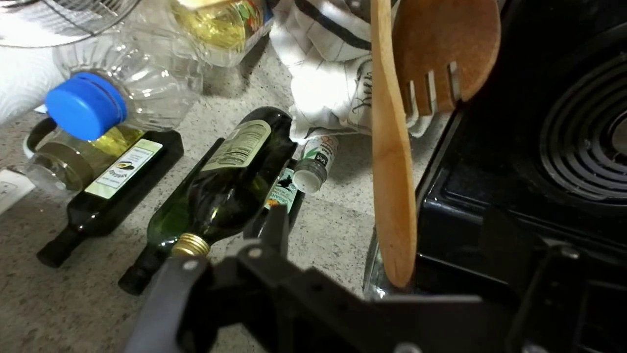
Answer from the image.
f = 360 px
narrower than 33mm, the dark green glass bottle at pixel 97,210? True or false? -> false
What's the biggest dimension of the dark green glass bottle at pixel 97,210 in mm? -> It measures roughly 274mm.
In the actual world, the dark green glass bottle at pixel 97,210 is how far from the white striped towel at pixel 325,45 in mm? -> Looks like 385mm.
